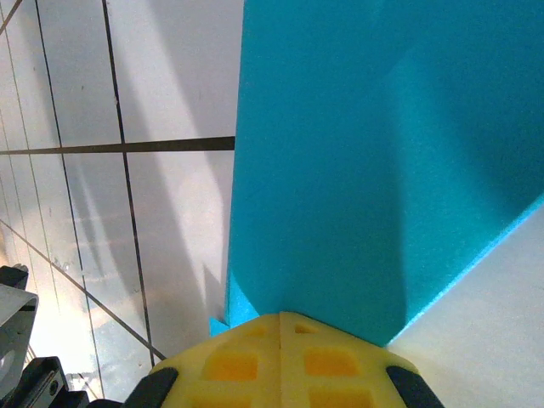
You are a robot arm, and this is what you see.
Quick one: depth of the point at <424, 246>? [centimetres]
6.1 cm

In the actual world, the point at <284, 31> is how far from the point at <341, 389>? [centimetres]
6.9 cm

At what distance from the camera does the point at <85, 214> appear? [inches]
8.1 in

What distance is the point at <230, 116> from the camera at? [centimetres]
9.5 cm

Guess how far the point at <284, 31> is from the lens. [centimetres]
6.8 cm

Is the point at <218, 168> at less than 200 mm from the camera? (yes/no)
yes

